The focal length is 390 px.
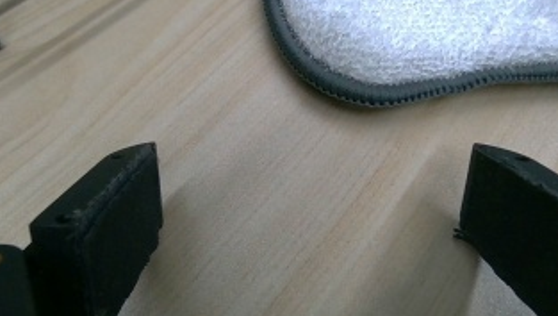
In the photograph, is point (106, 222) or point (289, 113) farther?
point (289, 113)

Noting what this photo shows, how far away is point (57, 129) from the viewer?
117mm

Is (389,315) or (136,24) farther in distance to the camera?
(136,24)

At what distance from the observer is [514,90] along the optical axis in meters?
0.12

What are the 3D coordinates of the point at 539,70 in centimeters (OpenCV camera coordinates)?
(7.8, -2.6, 11.4)

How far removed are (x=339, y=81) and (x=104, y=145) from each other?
7.3 centimetres

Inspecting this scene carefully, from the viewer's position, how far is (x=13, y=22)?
0.445ft

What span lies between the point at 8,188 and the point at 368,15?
118 millimetres

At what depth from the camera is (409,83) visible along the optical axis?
0.375 feet

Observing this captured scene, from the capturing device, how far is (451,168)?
112mm

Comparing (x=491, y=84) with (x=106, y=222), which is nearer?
(x=106, y=222)

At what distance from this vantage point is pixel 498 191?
0.258ft

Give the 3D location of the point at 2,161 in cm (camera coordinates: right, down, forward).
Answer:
(-8.1, 0.1, 11.2)

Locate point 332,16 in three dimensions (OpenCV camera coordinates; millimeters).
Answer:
(17, -44, 120)

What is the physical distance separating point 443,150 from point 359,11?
5.0 cm

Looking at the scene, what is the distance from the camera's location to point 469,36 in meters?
0.12

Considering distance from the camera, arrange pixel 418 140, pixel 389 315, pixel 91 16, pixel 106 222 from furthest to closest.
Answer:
pixel 91 16
pixel 418 140
pixel 389 315
pixel 106 222

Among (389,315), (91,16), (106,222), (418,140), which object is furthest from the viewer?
(91,16)

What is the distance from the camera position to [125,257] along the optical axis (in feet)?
0.24

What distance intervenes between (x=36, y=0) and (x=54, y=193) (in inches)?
3.17

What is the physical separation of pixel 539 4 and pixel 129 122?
13.3cm

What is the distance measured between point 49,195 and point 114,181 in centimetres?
5.0

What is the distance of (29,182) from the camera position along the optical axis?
0.11 meters
